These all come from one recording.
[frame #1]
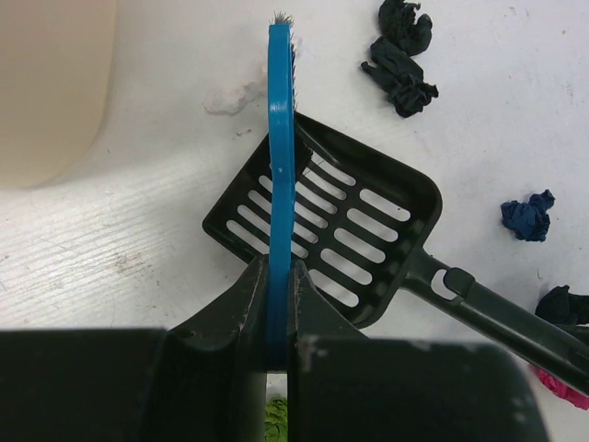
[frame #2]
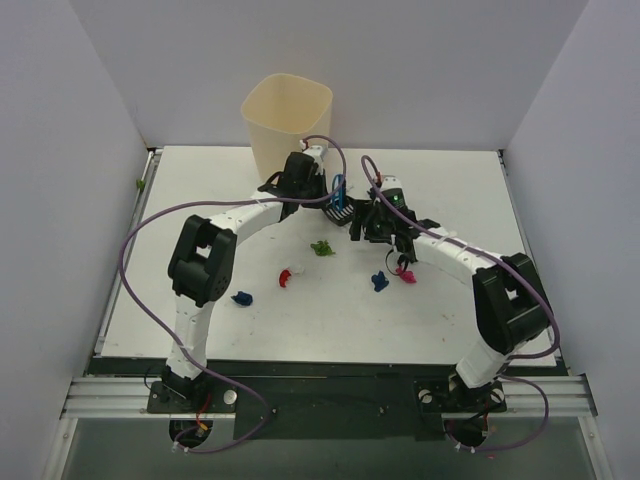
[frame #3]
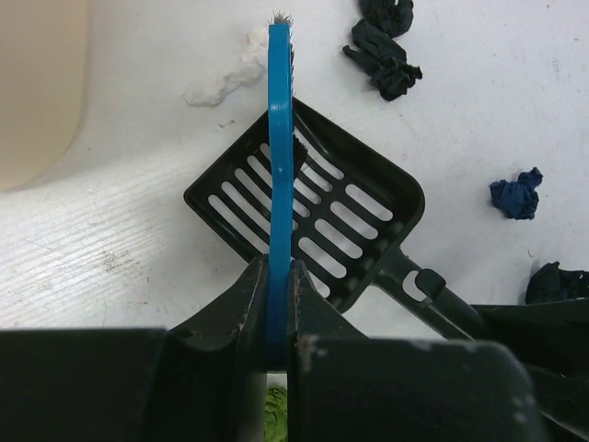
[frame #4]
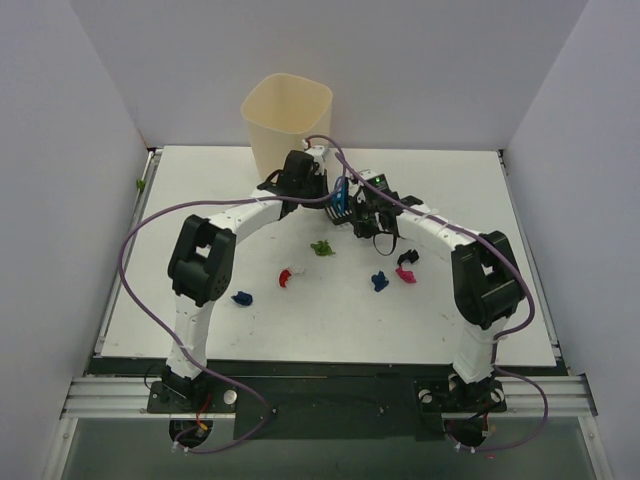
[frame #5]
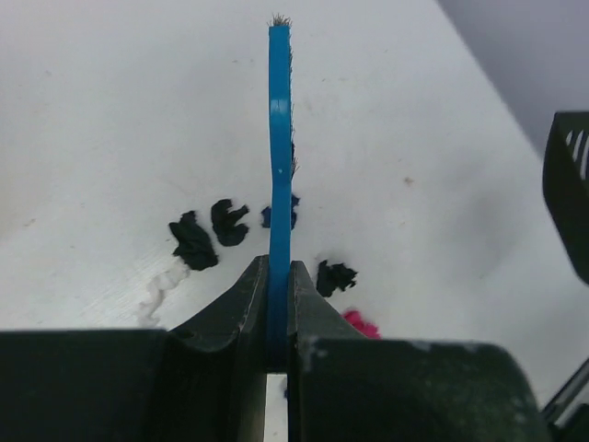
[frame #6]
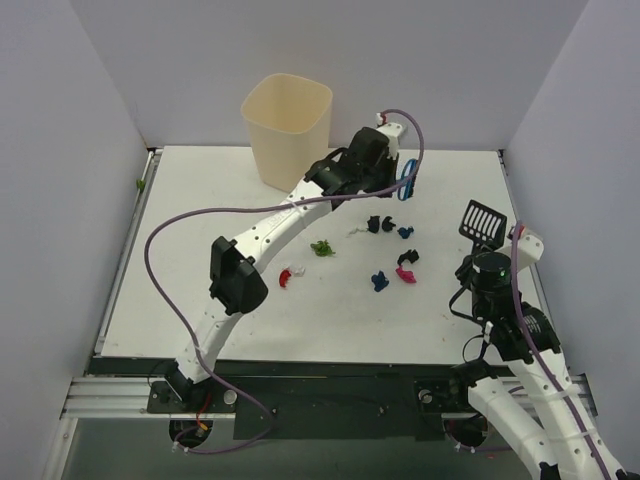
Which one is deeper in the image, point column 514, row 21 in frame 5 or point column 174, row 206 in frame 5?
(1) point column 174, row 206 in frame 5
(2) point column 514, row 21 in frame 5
2

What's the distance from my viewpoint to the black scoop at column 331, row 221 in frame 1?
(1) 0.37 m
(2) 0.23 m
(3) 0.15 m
2

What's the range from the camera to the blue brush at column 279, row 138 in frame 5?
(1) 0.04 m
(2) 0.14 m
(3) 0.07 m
2

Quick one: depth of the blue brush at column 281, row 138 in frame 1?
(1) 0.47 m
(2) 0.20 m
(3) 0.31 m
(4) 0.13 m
4

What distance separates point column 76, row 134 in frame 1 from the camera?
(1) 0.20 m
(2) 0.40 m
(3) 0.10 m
1

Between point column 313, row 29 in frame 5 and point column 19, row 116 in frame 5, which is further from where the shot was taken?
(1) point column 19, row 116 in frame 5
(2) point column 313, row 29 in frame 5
2

